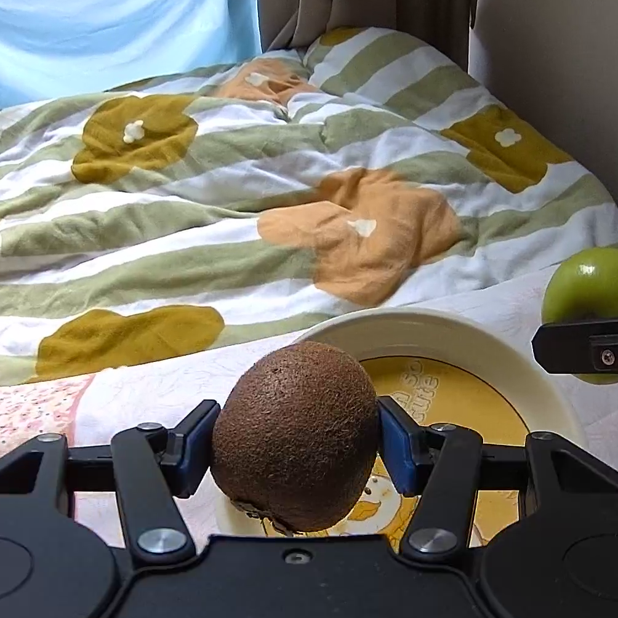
- Is there more horizontal room between the green apple at (604,281) and the left edge of the photo than between it and the right edge?
- Yes
- Suppose you tipped the photo onto its side so its top edge faced right. Which of the kiwi at (296,434) or the green apple at (604,281) would sit nearer the right edge?
- The green apple
- To guide a person at the camera from the green apple at (604,281) to the kiwi at (296,434), do I say go left or right?
- Left
